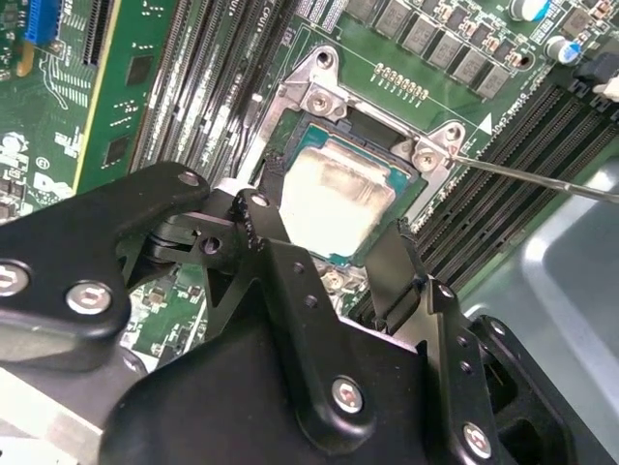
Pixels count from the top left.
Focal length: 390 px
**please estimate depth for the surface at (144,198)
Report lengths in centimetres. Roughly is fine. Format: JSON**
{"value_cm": 9}

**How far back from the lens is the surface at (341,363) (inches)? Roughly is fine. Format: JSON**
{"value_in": 3}

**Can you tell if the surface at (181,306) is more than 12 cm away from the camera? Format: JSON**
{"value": true}

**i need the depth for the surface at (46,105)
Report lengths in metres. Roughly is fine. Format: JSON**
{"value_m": 0.14}

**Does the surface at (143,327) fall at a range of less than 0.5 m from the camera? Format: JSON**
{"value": true}

